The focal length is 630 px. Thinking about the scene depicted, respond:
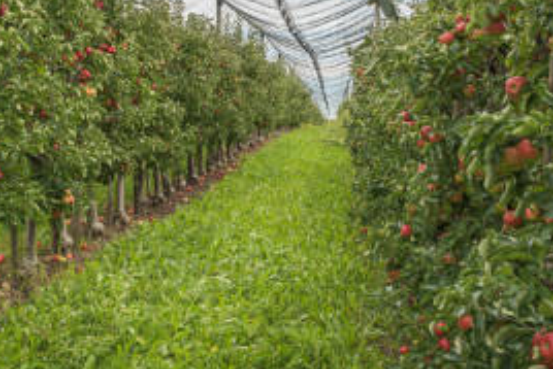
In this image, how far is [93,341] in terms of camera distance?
4.07 m

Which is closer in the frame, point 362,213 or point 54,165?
point 54,165

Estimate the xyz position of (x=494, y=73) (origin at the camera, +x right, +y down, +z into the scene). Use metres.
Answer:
(1.02, -0.55, 3.29)

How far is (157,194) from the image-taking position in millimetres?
10175

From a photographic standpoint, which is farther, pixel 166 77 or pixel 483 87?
pixel 166 77

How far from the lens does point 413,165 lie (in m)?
4.11

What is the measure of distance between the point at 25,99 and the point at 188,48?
5568 millimetres

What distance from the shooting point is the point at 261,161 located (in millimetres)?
14650

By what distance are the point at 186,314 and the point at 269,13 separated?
493 inches

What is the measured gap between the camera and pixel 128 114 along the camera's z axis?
23.2 feet

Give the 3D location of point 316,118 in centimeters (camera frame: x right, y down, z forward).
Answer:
(226, -418, 4004)

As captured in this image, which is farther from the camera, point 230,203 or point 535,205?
point 230,203

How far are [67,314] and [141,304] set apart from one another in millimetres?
624

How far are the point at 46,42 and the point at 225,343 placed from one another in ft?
8.82

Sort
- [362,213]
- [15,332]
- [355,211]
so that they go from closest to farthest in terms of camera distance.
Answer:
[15,332]
[362,213]
[355,211]

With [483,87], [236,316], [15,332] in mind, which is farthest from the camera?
[236,316]

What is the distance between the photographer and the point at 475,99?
128 inches

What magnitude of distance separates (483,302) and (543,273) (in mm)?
176

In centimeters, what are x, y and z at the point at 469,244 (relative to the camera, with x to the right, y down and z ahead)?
(84, 25, 316)

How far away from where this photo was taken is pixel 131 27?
24.2 feet

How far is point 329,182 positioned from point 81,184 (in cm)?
646

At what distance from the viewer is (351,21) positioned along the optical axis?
17.5 m

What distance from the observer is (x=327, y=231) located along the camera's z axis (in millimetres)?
7702
